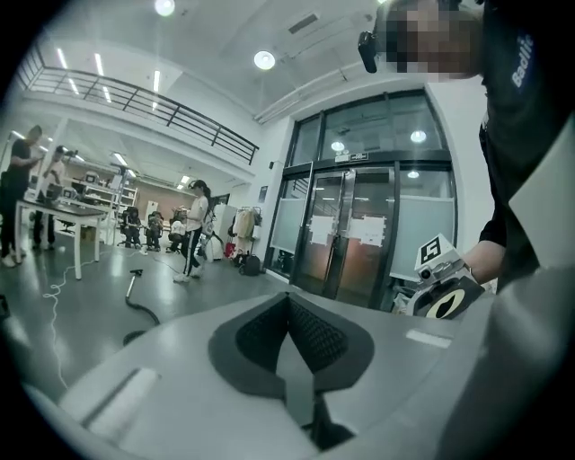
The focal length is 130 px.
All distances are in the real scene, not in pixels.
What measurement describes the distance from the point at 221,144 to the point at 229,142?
249mm

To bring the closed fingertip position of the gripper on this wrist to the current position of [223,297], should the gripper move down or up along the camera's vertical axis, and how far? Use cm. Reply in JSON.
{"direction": "down", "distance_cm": 92.6}

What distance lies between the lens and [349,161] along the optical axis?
7.387ft

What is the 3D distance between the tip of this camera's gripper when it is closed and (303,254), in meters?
2.673

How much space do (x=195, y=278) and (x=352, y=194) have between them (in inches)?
120.42

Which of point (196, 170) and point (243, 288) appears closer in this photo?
point (243, 288)

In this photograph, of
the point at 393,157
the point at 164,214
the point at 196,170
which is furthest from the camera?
the point at 164,214

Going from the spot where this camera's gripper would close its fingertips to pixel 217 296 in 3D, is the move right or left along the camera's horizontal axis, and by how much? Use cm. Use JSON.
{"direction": "left", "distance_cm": 94.7}

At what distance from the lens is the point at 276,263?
3.252 metres

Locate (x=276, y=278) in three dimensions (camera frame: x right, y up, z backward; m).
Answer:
(-0.229, -1.147, -2.917)

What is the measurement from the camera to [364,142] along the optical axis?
7.382ft

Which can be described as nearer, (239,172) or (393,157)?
(393,157)

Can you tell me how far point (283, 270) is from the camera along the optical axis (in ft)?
10.023

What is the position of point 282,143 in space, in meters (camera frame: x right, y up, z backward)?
(-0.105, 2.245, -3.294)

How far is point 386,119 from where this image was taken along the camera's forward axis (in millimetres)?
1936

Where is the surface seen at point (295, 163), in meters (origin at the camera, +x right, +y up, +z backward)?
(0.232, 1.715, -3.427)

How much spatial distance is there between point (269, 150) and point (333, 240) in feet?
10.064

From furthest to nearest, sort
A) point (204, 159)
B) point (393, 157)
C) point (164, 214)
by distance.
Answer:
point (164, 214)
point (204, 159)
point (393, 157)

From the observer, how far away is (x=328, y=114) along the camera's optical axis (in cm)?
292.7

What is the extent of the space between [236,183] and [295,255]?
334.3 centimetres

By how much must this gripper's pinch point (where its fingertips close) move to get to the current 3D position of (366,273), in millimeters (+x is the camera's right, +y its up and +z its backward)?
(1232, -675, -1765)

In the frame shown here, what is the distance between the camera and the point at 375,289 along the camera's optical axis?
172.4 cm

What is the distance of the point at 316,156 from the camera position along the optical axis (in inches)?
112.84

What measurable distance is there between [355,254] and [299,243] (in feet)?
3.652

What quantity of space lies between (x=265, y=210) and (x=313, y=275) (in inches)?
71.61

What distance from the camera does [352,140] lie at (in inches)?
95.48
